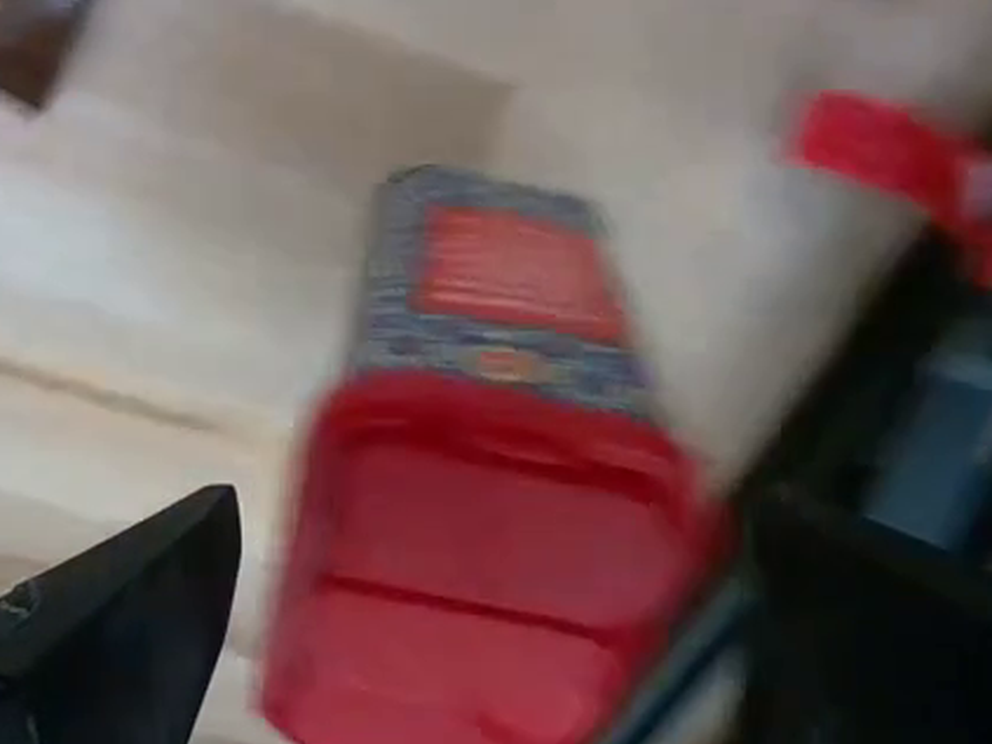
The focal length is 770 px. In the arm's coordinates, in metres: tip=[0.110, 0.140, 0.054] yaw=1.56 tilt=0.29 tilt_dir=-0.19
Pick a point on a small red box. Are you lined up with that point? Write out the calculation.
Small red box: at (491, 529)
Going straight down, the gripper lands at: (513, 525)
Offset right in the image ≈ -0.004 m
Offset up in the image ≈ 0.017 m
Image right, in the arm's axes = (cos(yaw), sin(yaw)) = (cos(1.56), sin(1.56)) = (0.011, 1.000)
Image up, in the arm's axes = (-sin(yaw), cos(yaw)) = (-1.000, 0.011)
Move = offset right × image right + offset up × image up = -0.004 × (0.011, 1.000) + 0.017 × (-1.000, 0.011) = (-0.017, -0.004) m
New position = tip + move = (0.110, 0.140) + (-0.017, -0.004) = (0.093, 0.136) m
Length of the move = √((-0.017)² + (-0.004)²) = 0.017 m
Lined up (within 0.02 m)? 0.017 < 0.02, so yes
